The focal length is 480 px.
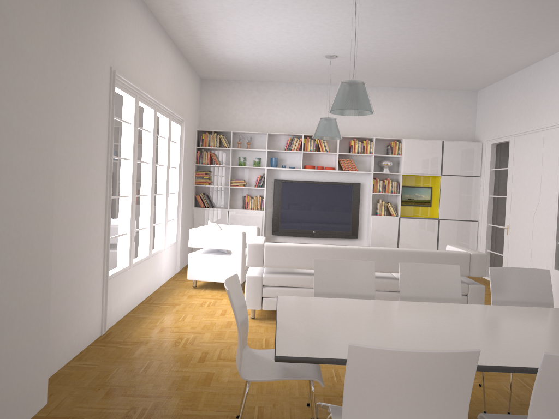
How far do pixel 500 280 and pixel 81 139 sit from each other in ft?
11.5

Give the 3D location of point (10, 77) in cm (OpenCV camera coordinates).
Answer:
(-143, -65, 256)

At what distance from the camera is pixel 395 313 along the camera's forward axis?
301cm

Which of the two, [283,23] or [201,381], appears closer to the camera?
[201,381]

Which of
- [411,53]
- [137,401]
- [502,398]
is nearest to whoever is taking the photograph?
[137,401]

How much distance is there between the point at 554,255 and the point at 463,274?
2.13 meters

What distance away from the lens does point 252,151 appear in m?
9.35

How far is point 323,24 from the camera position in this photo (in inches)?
234

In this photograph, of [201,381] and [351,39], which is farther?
[351,39]

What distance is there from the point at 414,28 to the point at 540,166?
2.86 meters

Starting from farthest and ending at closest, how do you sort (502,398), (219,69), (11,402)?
(219,69)
(502,398)
(11,402)

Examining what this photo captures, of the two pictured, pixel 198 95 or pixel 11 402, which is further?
pixel 198 95

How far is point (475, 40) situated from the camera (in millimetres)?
6324

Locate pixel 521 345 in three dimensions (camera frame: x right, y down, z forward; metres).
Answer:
(1.24, 0.75, 2.48)

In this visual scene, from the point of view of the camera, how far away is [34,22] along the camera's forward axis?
9.11 ft

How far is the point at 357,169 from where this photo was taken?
912 centimetres

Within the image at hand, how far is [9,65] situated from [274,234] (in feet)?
23.1

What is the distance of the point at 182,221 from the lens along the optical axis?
26.7 feet

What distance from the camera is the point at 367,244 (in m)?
9.19

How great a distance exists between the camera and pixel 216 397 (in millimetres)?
3352

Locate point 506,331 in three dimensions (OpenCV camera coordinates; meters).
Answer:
(1.27, 0.74, 2.71)

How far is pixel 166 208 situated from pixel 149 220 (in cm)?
85

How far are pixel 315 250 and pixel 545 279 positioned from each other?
7.41ft
